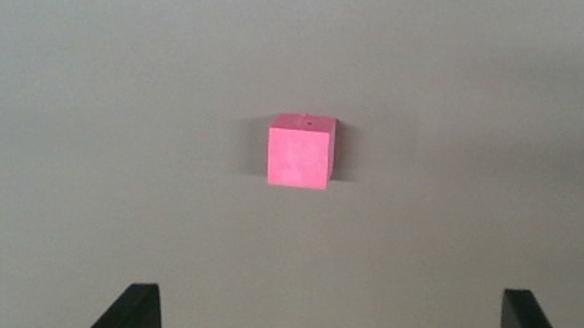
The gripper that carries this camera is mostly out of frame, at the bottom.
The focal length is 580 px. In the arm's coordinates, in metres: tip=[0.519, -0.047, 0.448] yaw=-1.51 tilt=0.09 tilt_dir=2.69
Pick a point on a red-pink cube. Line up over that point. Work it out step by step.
Red-pink cube: pixel (301, 137)
Where the gripper would land: (377, 91)
Offset right in the picture ≈ -0.073 m
Offset up in the picture ≈ -0.038 m
Picture right, in the arm's axes = (cos(yaw), sin(yaw)) = (cos(-1.51), sin(-1.51)) = (0.061, -0.998)
Picture up, in the arm's axes = (-sin(yaw), cos(yaw)) = (0.998, 0.061)
Move = offset right × picture right + offset up × picture up = -0.073 × (0.061, -0.998) + (-0.038) × (0.998, 0.061) = (-0.042, 0.071) m
New position = tip + move = (0.519, -0.047) + (-0.042, 0.071) = (0.477, 0.024) m
Distance to move = √((-0.042)² + 0.071²) = 0.082 m
Lined up before moving (within 0.02 m)? 0.082 ≥ 0.02, so no
